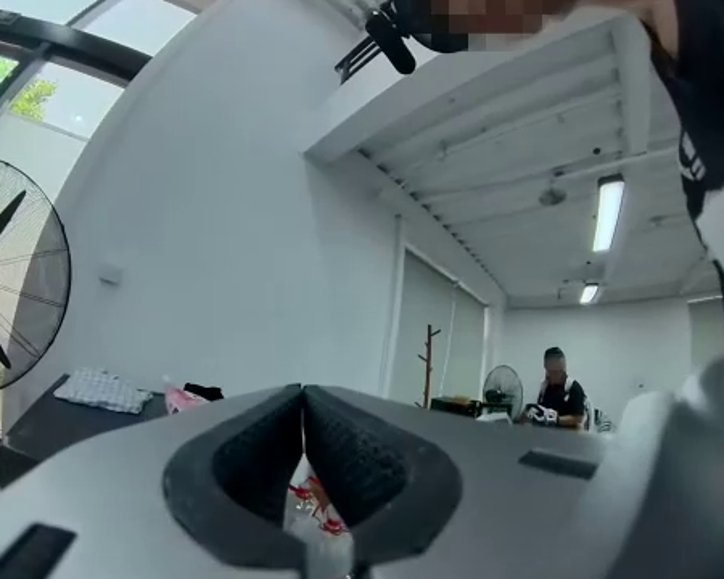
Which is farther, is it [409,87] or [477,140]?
[477,140]

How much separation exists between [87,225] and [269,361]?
1.321 metres

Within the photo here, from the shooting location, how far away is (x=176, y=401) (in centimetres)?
55.1

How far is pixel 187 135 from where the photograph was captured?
1.043 meters

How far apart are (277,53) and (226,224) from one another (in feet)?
5.907

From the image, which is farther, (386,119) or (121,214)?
(386,119)

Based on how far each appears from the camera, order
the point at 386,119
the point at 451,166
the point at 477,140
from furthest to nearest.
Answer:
the point at 451,166, the point at 477,140, the point at 386,119

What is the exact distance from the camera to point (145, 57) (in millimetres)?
908

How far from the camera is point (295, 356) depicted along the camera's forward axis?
1.626 meters

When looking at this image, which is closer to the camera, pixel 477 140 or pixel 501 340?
pixel 477 140

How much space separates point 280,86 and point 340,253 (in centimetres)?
155.2

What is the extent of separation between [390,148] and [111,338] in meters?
2.507

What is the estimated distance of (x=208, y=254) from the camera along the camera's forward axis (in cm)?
118.3

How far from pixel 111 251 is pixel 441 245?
11.349 feet

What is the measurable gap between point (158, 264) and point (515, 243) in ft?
13.826

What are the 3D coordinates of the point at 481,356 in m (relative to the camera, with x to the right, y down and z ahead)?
(2.626, 1.459, 5.253)

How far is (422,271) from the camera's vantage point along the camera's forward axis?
320.7cm

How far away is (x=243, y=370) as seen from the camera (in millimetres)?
1340

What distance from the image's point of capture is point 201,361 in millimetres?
1150

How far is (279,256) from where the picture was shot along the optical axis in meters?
1.544

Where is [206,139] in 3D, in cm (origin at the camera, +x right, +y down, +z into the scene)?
(-94.1, -95.3, 113.9)

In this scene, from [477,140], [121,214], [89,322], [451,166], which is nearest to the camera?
[89,322]

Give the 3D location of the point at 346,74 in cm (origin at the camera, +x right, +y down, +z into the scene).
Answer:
(-4.0, -223.4, 200.0)
